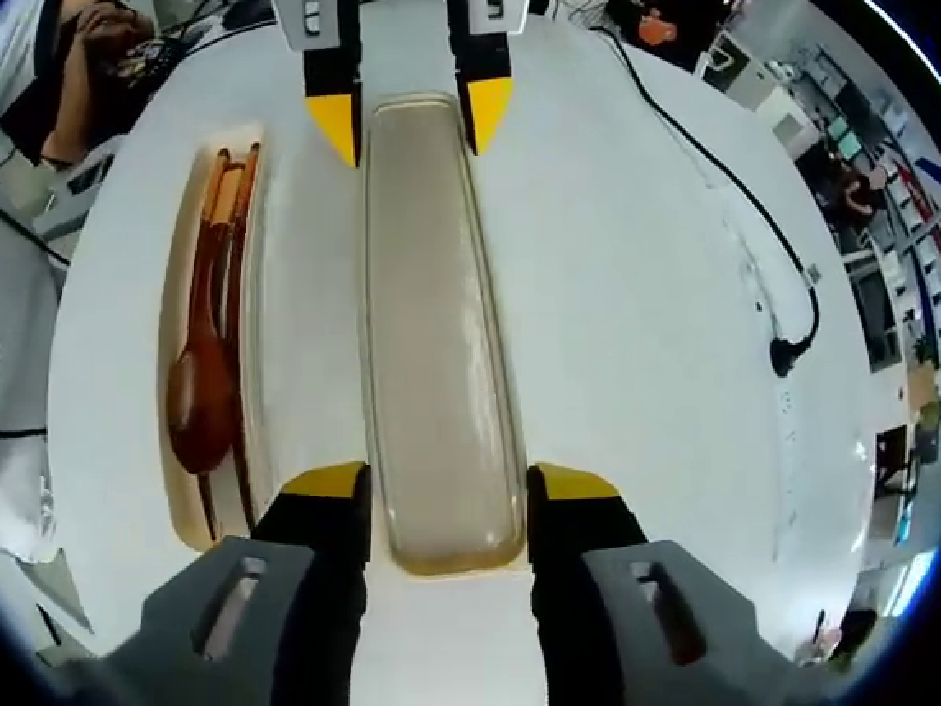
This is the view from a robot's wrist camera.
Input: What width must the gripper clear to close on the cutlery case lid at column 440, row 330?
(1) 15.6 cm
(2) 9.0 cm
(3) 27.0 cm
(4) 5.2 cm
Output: 4
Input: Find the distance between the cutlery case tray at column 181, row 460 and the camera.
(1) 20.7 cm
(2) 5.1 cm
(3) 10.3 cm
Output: 3
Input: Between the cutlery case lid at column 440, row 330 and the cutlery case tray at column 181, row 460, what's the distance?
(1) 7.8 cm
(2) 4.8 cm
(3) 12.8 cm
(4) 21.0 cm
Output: 3
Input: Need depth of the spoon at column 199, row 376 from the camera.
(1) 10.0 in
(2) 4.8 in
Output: 2
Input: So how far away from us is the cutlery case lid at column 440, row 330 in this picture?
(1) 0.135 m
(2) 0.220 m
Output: 1
